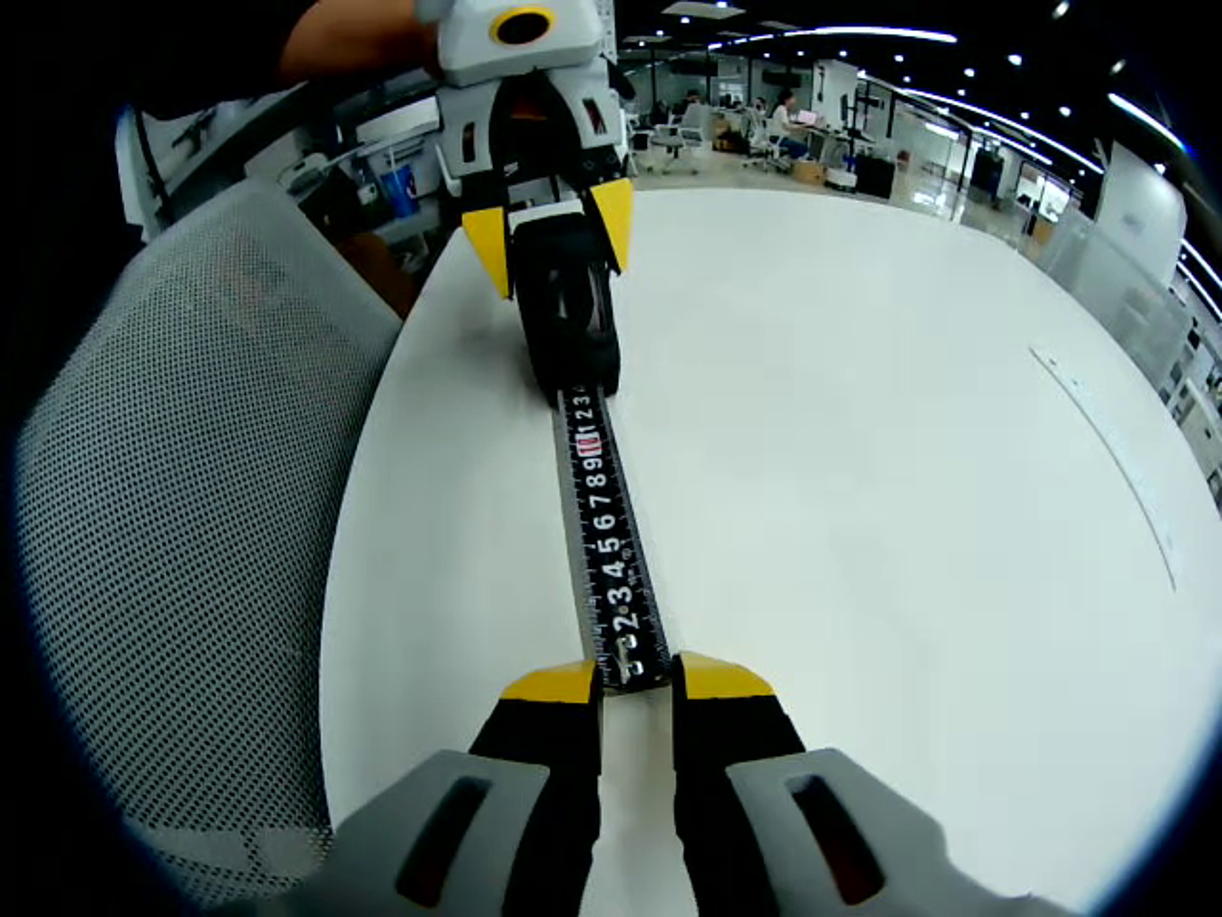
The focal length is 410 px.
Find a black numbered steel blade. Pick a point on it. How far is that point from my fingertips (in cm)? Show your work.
Where the fingertips would meet: at (639, 656), depth: about 12.5 cm
Black numbered steel blade: at (617, 602), depth: about 13.3 cm
Forward = object depth - fingertip depth = 13.3 - 12.5 = 0.8 cm
Right of the fingertips: about -0.7 cm
Down from the fingertips: about -1.7 cm
Distance = sqrt(forward^2 + right^2 + down^2) = sqrt(0.8^2 + (-0.7)^2 + (-1.7)^2) = 2.0 cm
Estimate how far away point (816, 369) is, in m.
0.219
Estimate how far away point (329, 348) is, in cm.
22.2
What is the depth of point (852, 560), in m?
0.146
